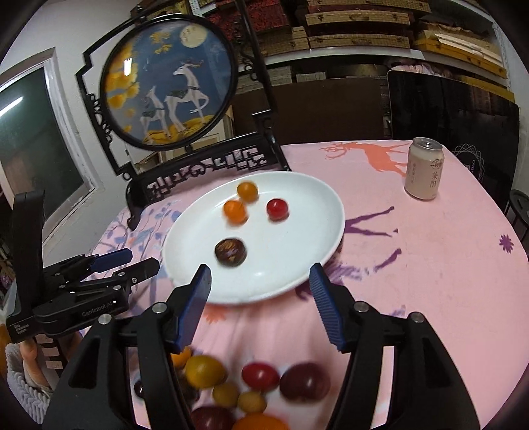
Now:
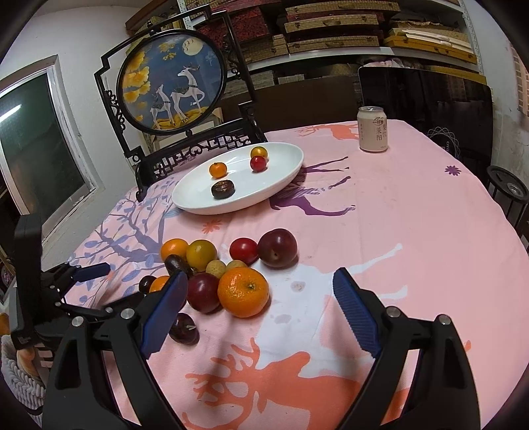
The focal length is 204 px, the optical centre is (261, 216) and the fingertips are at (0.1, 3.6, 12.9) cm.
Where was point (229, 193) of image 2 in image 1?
[238, 261]
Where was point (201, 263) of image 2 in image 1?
[205, 384]
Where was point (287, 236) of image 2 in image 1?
[319, 377]
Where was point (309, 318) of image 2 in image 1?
out of view
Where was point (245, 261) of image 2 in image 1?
[262, 391]
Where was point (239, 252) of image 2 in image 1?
[255, 381]
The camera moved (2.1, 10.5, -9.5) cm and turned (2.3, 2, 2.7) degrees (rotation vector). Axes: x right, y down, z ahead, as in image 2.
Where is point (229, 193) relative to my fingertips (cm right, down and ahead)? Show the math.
In image 1: (238, 261)
Lens distortion: small
Without the rotation = (238, 261) rotated by (-2.3, -2, -2.7) degrees = (233, 271)
Disparity in y = 271 - 193 = 78 px
Pixels from centre = 271 - 216 = 55 px
Depth = (focal length × move down - pixels from centre × move ahead) / disparity = (204 × 10.5 - 55 × (-9.5)) / 78 = (2142 - (-522.5)) / 78 = 2664.5 / 78 = 34.2 cm
Right of the camera ≈ -5.5 cm
Down from the camera ≈ -3.9 cm
Offset = (right, down, depth) - fingertips = (-5.5, -3.9, 34.2) - (0.1, 3.6, 12.9) = (-5.6, -7.5, 21.3) cm
Between the fingers? no
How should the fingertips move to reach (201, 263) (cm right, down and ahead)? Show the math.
In image 1: (205, 384)
Lens distortion: too large to triangulate
Depth ≈ 21.5 cm
Right of the camera ≈ -6.7 cm
Down from the camera ≈ 5.2 cm
Offset = (right, down, depth) - fingertips = (-6.7, 5.2, 21.5) - (0.1, 3.6, 12.9) = (-6.8, 1.6, 8.6) cm
Between the fingers? no
